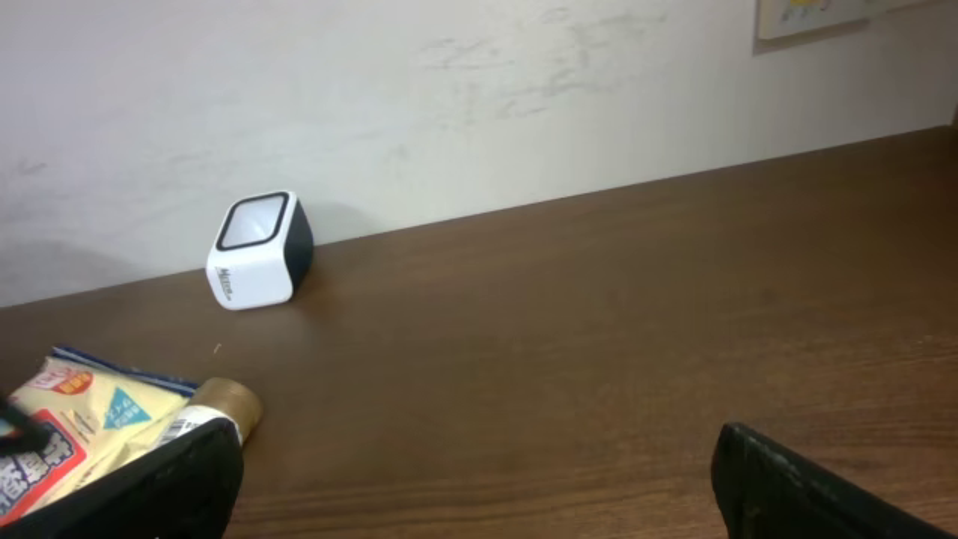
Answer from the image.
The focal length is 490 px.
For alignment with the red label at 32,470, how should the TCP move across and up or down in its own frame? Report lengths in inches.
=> Left 9.9 inches, down 5.8 inches
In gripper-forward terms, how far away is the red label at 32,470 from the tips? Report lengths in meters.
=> ~0.127 meters
